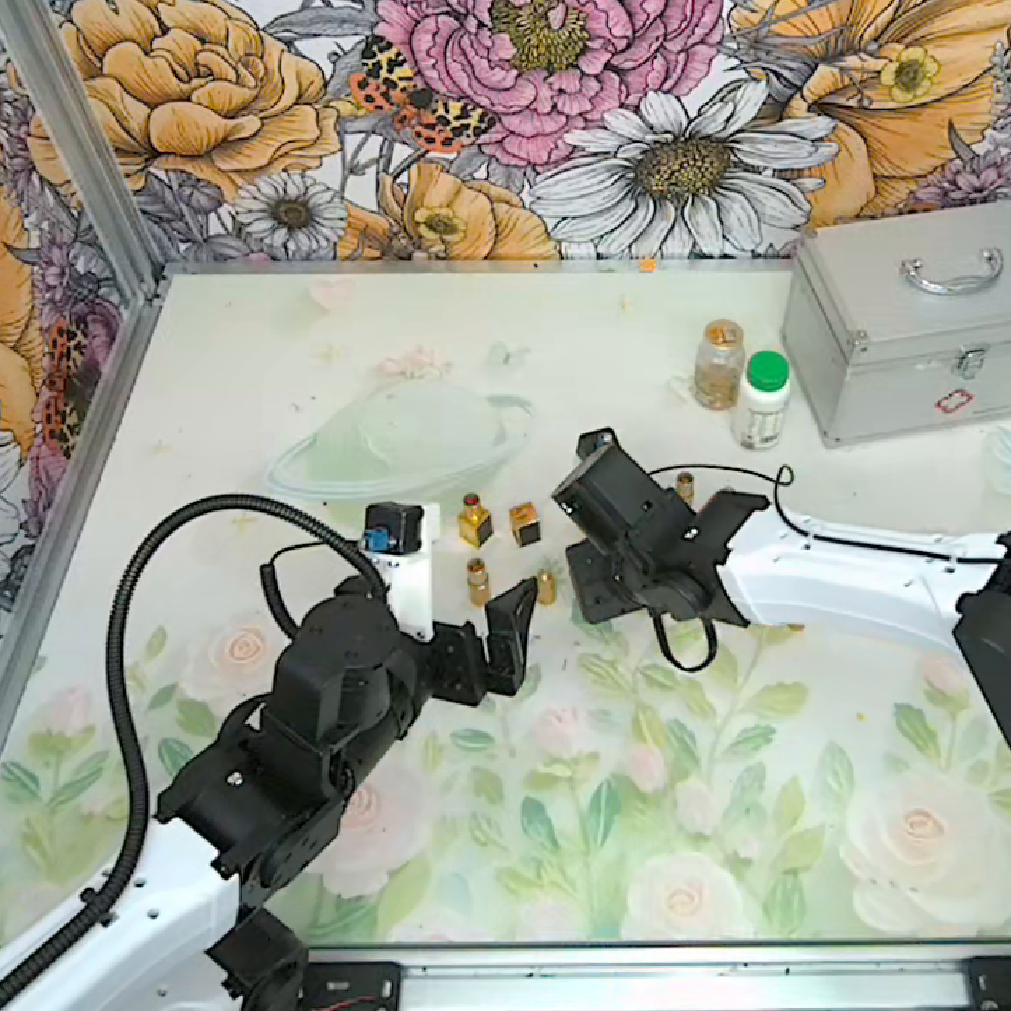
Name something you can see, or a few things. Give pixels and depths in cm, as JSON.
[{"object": "silver metal case", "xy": [905, 322], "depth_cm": 99.3}, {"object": "amber glass jar", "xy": [720, 365], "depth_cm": 108.1}]
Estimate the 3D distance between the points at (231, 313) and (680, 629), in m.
0.633
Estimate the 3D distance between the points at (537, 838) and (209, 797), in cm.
32.7
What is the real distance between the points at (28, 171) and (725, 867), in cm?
90.7
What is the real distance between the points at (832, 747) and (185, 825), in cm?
52.4
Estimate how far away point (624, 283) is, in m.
1.264
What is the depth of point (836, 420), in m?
1.047
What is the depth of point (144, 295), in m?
1.269
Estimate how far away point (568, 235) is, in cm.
125.3
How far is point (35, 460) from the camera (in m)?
1.052
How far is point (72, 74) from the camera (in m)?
1.066
